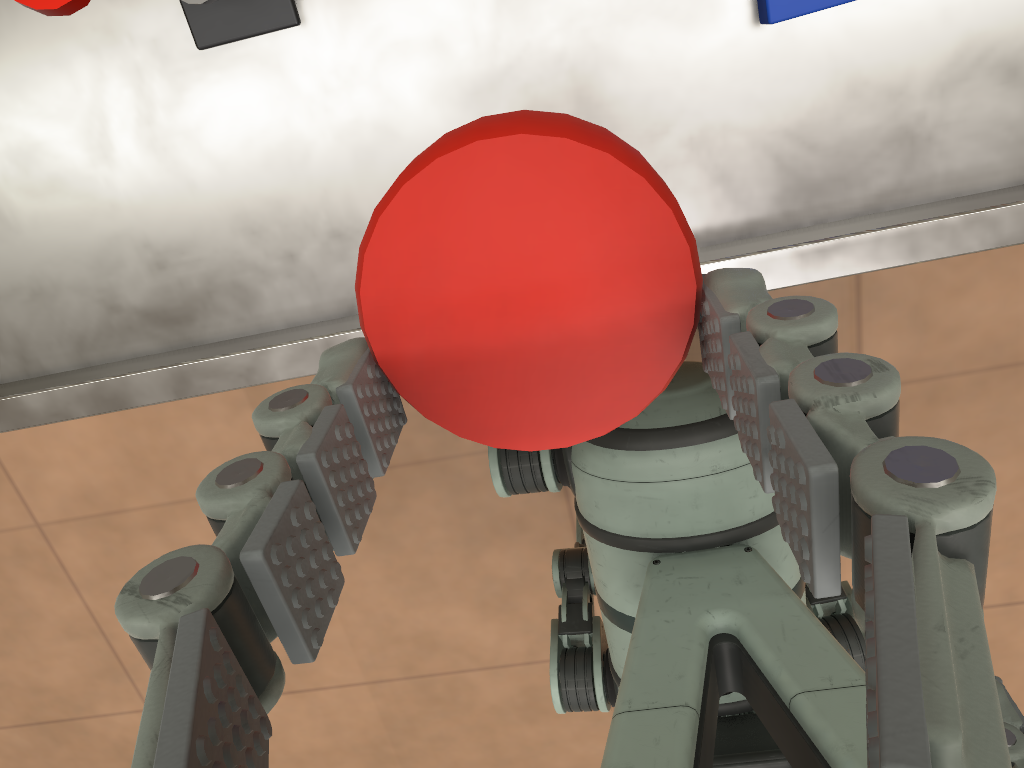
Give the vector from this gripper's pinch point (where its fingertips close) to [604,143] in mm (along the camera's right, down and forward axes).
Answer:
(11, -44, -16)

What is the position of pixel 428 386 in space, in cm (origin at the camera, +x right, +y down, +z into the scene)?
(-1.8, 0.1, 15.6)

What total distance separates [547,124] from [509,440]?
0.065 metres

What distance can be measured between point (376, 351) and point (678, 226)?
6.5cm

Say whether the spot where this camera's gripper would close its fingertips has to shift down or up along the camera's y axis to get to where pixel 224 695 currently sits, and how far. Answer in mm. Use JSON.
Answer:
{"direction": "down", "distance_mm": 37}

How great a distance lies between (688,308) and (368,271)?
0.063 metres

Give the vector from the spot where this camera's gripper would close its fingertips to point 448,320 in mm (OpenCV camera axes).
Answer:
(-19, -13, -1)

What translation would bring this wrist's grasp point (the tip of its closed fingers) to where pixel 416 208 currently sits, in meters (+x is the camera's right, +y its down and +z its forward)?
(-0.024, -0.033, -0.011)

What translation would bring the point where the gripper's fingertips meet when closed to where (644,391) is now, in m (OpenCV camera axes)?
(0.022, 0.001, 0.004)

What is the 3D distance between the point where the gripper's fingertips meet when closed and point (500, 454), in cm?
73.9

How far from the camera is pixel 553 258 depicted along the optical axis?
0.142 m

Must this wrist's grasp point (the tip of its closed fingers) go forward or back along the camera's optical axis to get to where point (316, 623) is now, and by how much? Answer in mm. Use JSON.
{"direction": "back", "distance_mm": 36}

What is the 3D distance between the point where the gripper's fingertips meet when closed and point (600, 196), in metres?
0.039

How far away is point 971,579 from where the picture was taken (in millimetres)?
79

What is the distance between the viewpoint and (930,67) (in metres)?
0.394

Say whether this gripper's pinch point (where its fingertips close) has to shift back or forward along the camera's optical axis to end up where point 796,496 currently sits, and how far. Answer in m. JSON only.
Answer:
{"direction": "back", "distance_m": 0.053}

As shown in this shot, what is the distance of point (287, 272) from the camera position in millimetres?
463

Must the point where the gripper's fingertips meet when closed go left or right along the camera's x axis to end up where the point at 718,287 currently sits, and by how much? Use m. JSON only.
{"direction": "right", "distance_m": 0.034}

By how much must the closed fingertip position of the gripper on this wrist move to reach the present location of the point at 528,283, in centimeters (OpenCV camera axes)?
(-0.3, -2.0, -0.5)

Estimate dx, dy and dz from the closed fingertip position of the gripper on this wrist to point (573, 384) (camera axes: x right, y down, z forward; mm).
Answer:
(7, 0, 4)
